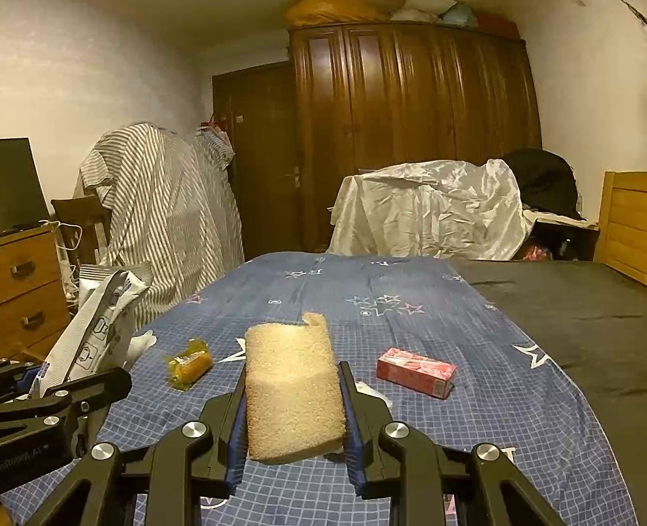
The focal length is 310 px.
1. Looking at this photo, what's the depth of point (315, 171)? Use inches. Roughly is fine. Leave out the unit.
84
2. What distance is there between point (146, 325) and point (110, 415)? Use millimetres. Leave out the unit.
354
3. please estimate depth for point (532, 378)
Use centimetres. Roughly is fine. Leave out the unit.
43
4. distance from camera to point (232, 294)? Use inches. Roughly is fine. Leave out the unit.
35
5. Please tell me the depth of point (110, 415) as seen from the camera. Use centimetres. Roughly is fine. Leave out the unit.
33
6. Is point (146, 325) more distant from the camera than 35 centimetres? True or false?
True
